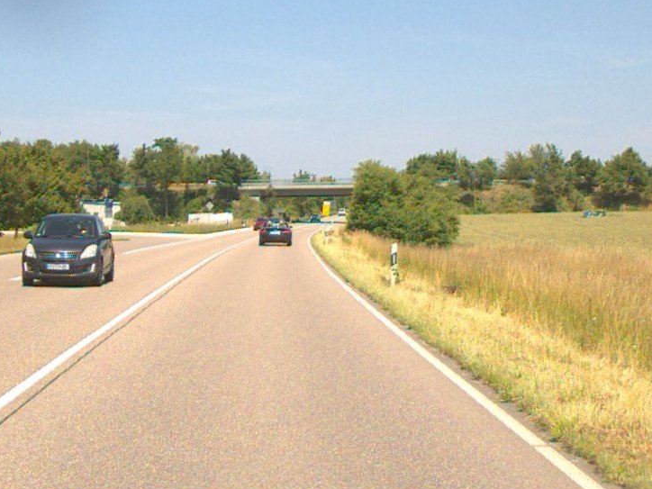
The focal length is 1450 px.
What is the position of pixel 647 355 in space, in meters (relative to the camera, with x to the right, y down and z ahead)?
(3.61, 1.18, 16.51)

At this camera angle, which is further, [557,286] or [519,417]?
[557,286]

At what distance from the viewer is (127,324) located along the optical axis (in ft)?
65.3

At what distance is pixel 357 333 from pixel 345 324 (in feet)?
4.52

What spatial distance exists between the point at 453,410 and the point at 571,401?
94cm

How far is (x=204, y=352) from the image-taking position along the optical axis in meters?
16.3

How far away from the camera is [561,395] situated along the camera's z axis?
11.9 metres

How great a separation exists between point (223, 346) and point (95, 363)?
97.5 inches

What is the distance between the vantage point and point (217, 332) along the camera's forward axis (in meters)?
19.1

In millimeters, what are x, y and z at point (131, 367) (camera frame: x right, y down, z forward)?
(-1940, 1179, 14530)

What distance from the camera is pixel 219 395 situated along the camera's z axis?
12.4 meters

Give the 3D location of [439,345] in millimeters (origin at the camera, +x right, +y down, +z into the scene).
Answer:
(1345, 1148, 17437)

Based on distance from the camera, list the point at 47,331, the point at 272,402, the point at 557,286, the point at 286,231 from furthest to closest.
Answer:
1. the point at 286,231
2. the point at 557,286
3. the point at 47,331
4. the point at 272,402

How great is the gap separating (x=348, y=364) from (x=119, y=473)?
668 cm

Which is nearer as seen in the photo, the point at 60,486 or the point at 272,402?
the point at 60,486

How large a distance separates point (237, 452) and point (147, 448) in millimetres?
605

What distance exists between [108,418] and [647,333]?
25.3ft

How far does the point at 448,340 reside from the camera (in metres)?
17.1

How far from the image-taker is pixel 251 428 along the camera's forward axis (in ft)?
34.6

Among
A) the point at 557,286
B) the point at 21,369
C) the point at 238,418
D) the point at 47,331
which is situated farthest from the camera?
the point at 557,286

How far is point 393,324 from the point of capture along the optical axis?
20.7 m

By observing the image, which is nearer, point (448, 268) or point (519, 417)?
point (519, 417)

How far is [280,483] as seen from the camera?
8357 mm
